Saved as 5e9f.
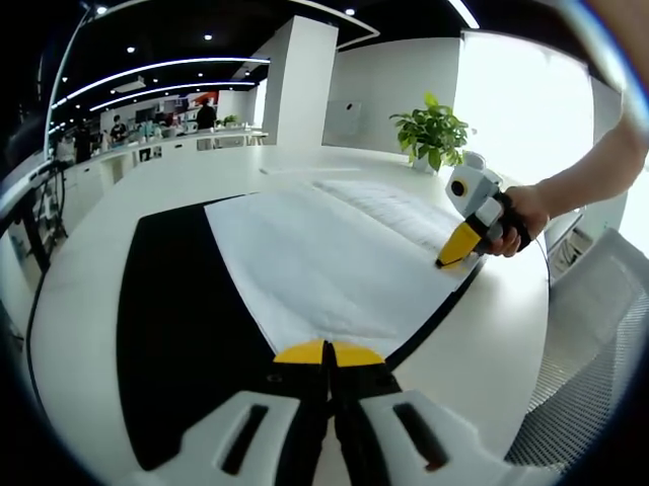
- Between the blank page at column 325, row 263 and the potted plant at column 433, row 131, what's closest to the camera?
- the blank page
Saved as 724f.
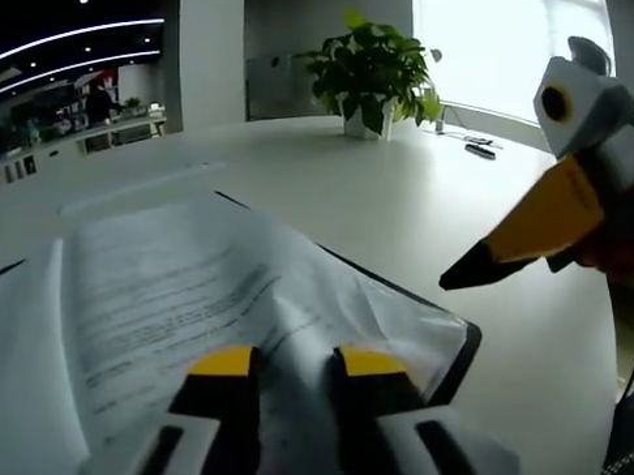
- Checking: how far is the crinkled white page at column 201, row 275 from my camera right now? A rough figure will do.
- 17 cm
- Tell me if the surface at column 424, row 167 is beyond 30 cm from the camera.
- yes
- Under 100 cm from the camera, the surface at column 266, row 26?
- no
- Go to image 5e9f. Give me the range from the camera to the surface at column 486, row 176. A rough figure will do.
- 21 cm
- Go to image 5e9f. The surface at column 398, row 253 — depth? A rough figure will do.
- 21 cm
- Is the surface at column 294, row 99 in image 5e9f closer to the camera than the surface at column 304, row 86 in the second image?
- yes
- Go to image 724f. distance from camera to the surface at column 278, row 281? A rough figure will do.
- 17 cm
